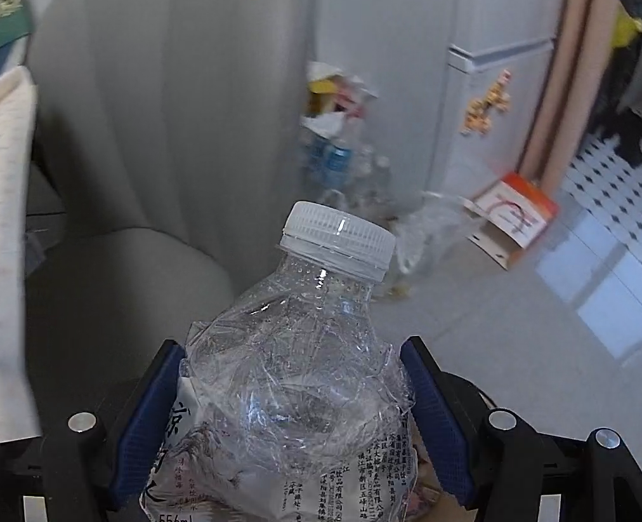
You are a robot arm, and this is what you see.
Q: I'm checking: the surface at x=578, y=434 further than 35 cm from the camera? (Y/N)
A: Y
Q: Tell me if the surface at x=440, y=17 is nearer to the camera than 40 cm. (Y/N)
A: N
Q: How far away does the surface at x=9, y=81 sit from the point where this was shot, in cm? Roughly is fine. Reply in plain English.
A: Estimated at 31 cm.
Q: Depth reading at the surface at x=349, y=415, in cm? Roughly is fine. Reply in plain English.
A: Maybe 10 cm.
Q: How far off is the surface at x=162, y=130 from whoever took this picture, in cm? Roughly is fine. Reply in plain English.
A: The depth is 45 cm.
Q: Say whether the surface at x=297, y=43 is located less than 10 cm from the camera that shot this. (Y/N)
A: N
